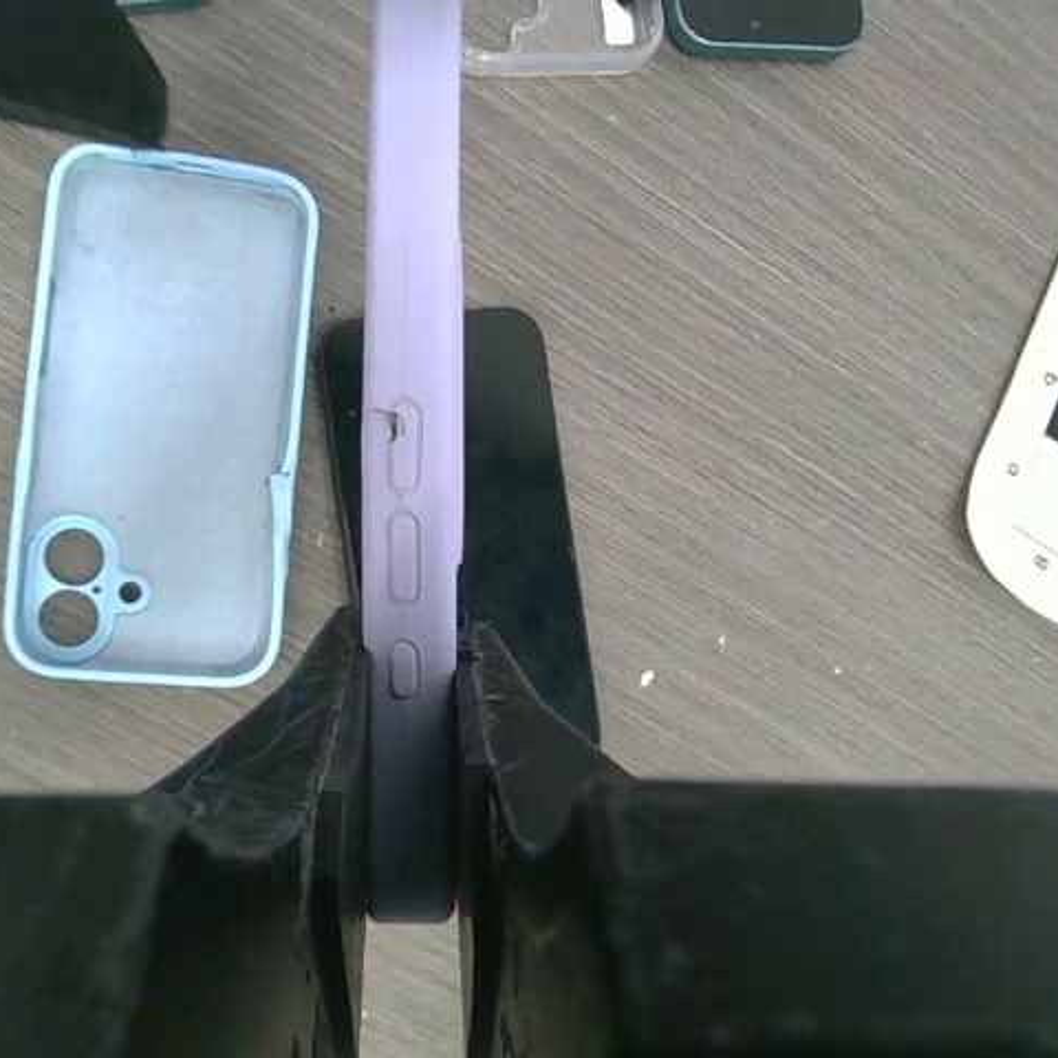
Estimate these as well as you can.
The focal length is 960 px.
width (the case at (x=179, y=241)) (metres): 0.077
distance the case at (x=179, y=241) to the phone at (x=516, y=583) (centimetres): 14.3
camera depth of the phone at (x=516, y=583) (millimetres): 293
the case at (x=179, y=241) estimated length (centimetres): 15.3
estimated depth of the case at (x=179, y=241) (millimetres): 279
